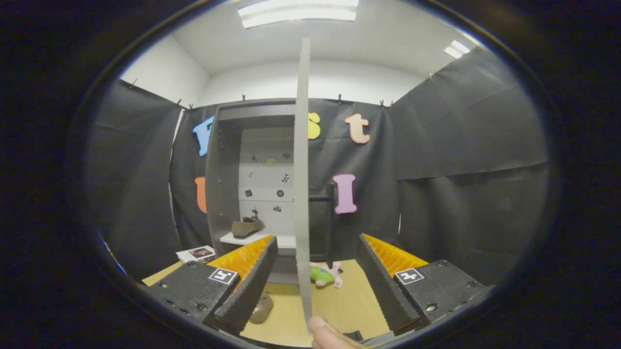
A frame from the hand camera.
[request] How far back from the lens is the point at x=253, y=111?
[reply] About 21.4 inches
[request] Estimate depth: the point at x=409, y=86.
[reply] About 56.3 inches
[request] If I'm looking through this camera, how far away is the point at x=210, y=194?
[reply] About 19.8 inches
[request] Say the depth of the point at x=424, y=250.
[reply] About 27.9 inches
[request] Can you tell how far the point at x=290, y=172 is from the camera?
[reply] About 30.8 inches
[request] Using depth, how far is the point at x=424, y=250 from the point at x=311, y=120?
[reply] About 51.6 inches
[request] If I'm looking through this camera, how far away is the point at x=311, y=120?
[reply] About 41.5 inches
